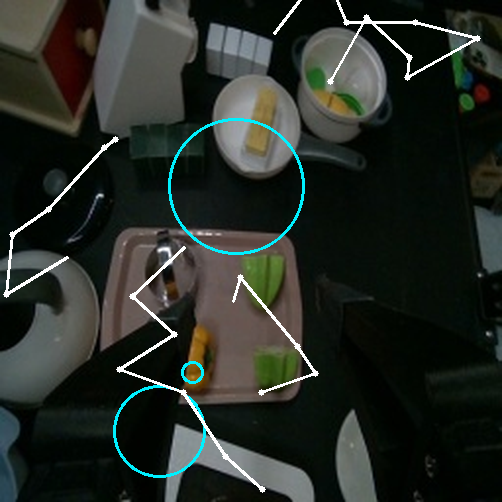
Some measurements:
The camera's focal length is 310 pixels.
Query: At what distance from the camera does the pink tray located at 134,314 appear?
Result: Approximately 34.7 cm.
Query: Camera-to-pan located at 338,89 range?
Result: Approximately 47.0 cm.
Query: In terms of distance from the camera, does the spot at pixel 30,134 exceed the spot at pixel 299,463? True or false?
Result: True.
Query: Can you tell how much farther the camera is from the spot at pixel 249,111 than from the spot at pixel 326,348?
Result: Approximately 6.9 cm.
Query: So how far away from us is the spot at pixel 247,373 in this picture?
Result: Approximately 33.9 cm.
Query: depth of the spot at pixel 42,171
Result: Approximately 37.6 cm.
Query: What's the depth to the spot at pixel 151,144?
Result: Approximately 38.2 cm.
